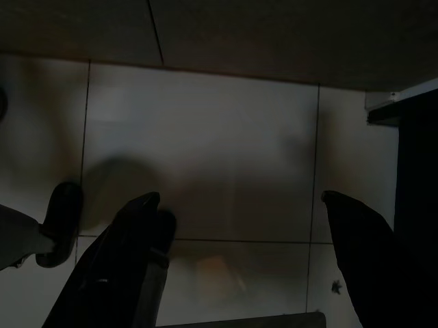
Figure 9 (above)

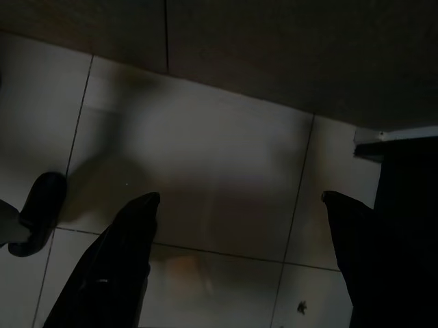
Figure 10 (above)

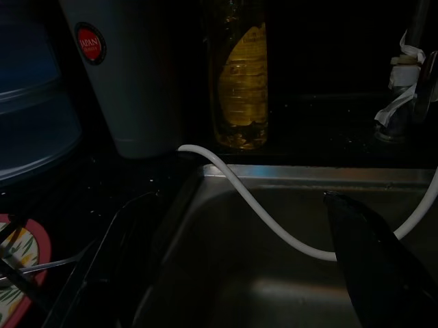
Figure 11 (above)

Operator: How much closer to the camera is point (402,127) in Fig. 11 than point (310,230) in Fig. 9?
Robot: 32.4 centimetres
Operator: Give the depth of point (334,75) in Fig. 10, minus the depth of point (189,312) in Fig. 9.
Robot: -18.6 centimetres
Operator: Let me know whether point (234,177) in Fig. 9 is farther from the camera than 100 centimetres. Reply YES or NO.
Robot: NO
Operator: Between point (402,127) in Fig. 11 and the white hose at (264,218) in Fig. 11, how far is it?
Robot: ~21.5 centimetres
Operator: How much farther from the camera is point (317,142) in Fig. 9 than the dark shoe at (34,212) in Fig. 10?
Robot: 12.2 centimetres
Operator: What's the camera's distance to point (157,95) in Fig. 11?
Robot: ~38.0 centimetres
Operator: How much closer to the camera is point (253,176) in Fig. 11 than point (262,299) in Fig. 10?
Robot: 31.0 centimetres
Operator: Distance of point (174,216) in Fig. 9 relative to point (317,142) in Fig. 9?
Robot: ~39.1 centimetres
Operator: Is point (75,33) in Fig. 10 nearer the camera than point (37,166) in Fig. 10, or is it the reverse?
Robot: point (75,33) in Fig. 10
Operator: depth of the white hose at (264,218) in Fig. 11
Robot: ~36.4 centimetres
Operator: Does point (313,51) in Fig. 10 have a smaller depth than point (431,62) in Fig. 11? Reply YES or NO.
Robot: NO
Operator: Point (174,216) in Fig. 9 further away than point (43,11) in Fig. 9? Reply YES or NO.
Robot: YES
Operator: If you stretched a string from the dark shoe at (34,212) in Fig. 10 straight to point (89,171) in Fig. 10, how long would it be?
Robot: ~13.1 centimetres
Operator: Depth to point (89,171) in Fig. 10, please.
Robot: ~61.6 centimetres
